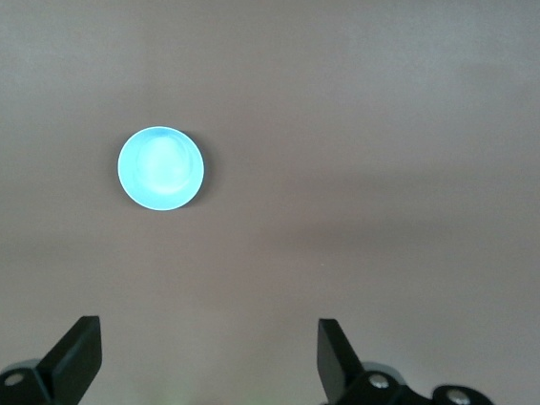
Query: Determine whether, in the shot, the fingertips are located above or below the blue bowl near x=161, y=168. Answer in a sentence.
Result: In the shot, the fingertips are below the blue bowl near x=161, y=168.
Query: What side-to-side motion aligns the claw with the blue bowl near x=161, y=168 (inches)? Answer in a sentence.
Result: Lining my fingers up with the blue bowl near x=161, y=168 takes a sideways move of 3.9 in left.
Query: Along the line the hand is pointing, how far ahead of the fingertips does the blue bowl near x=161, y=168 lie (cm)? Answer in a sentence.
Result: The blue bowl near x=161, y=168 lies ahead of the gripper tips, along the gripper axis, by 40.4 cm.
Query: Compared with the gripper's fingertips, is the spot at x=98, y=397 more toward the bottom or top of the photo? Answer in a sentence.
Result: The spot at x=98, y=397 is nearer the bottom of the photo than the gripper's fingertips.
